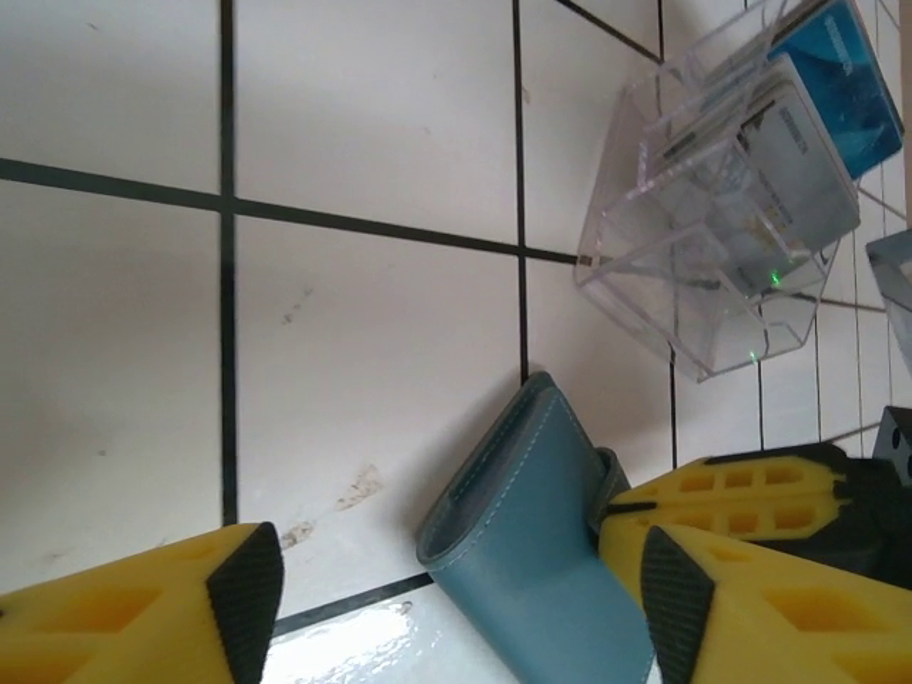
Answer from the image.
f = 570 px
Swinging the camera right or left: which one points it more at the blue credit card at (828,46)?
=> right
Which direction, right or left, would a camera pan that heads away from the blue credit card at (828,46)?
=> left
